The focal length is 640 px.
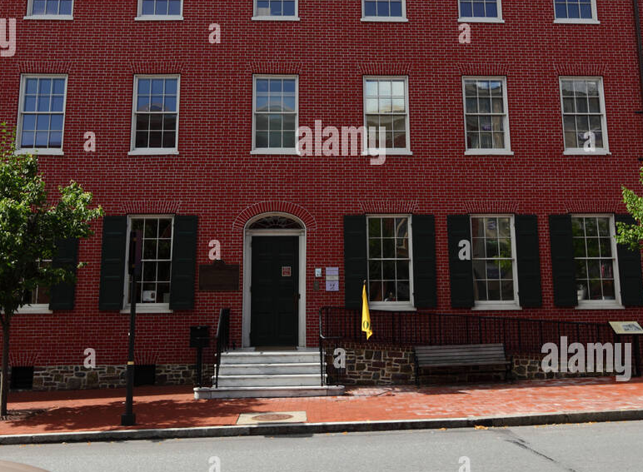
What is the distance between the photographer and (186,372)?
15058 mm

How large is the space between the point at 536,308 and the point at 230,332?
732 centimetres

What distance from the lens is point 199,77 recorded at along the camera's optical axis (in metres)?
15.8

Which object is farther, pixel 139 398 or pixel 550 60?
pixel 550 60

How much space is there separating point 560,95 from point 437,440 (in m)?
10.5

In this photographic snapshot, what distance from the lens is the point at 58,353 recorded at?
49.4ft

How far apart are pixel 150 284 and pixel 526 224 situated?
9.20 m

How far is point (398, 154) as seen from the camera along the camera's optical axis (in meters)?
15.7

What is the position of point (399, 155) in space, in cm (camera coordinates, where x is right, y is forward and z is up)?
(194, 1568, 201)

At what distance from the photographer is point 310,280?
50.2ft

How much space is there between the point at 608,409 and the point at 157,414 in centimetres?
782

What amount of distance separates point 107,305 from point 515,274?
31.9 ft

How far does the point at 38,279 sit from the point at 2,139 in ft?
17.5

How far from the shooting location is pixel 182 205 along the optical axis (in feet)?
50.6

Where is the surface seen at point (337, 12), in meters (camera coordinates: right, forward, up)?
(0.42, 16.06, 5.80)

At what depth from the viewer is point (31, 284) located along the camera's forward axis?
39.2 feet

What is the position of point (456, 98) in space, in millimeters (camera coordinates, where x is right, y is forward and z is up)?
(3460, 15941, 3509)

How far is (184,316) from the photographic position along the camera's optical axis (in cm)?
1516

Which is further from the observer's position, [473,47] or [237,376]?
[473,47]

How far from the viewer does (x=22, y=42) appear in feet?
52.1
